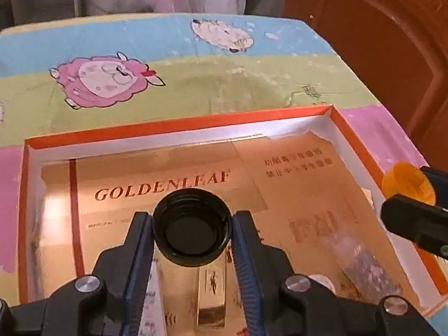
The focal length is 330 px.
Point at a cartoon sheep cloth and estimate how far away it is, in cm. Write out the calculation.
Position in the image: (112, 78)
Edge pixels: (61, 86), (156, 75)
Size in the image = √((156 − 61)² + (86 − 75)²) = 96 px
Actual size ≈ 11.4 cm
Depth = focal length × actual size / size in the image = 330 × 11.4 / 96 = 39.2 cm
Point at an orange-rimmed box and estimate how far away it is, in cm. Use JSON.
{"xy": [176, 133], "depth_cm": 29.0}
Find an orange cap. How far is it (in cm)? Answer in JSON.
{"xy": [403, 180], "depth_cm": 13.5}
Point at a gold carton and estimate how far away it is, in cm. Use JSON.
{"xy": [213, 298], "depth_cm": 18.7}
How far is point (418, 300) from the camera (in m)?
0.203
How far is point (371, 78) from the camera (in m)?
0.711
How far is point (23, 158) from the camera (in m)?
0.233
